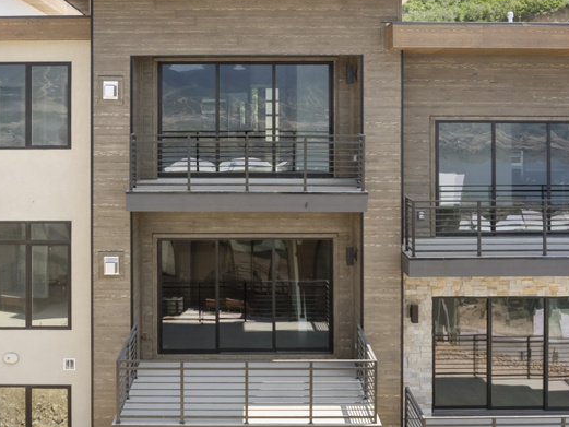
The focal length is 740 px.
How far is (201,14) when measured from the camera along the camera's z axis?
1133cm

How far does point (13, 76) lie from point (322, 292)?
240 inches

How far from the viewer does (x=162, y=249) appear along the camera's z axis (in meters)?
12.0

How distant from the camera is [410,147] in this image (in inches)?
470

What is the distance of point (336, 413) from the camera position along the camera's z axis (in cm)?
1014

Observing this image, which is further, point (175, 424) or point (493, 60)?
point (493, 60)

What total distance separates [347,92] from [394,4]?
1.48m

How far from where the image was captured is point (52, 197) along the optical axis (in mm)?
11660

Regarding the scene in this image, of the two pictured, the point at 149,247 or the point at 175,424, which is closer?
the point at 175,424

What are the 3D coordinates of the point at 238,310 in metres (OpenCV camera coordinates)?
(-0.76, 1.59, 11.97)

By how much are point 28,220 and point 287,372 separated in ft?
15.8

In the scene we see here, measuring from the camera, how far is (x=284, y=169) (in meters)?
11.9

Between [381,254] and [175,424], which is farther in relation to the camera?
[381,254]

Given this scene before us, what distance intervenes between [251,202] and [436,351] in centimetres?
388

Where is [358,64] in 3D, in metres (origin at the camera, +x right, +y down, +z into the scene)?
(1.14, -2.30, 11.60)

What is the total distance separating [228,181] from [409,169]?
2.88 m

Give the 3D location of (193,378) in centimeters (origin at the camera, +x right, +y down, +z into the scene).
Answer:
(-139, 253, 1116)

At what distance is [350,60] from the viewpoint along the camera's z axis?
11866mm

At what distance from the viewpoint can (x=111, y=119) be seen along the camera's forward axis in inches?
441

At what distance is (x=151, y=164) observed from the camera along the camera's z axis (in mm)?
11783

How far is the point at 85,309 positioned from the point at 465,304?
20.0ft
